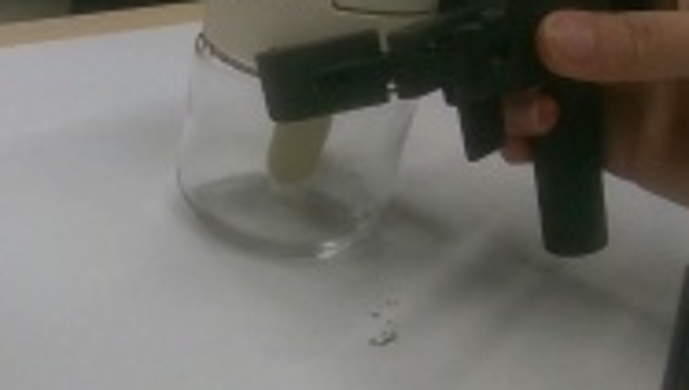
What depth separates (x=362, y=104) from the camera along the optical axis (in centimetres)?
25.7

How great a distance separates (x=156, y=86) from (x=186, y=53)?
7.1cm

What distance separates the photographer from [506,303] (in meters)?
0.305

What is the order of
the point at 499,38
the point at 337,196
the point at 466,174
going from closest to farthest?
the point at 499,38, the point at 337,196, the point at 466,174

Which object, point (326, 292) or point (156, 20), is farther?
point (156, 20)

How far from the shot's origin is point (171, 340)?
240 millimetres

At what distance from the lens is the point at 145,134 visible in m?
0.377

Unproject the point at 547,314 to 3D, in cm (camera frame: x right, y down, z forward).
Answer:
(7.2, 4.4, 30.4)

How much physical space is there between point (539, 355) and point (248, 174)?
0.380 ft

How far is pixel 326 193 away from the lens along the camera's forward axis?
0.288 metres

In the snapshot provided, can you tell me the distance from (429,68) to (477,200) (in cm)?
14.8

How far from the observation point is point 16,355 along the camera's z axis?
0.712 ft

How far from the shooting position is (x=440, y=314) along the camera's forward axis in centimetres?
28.8

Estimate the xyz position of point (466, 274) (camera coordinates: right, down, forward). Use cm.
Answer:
(4.5, 3.1, 31.9)

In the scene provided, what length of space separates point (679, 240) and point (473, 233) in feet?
0.338

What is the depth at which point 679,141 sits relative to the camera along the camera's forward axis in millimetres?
290

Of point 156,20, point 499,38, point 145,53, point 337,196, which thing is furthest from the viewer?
point 156,20

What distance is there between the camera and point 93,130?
0.367m

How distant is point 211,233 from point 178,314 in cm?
5.6

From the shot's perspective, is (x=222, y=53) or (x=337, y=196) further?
(x=337, y=196)

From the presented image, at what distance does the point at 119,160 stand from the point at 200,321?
12.2 cm

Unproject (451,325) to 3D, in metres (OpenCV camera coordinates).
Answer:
(0.036, 0.045, 0.283)

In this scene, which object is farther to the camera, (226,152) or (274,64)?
(226,152)
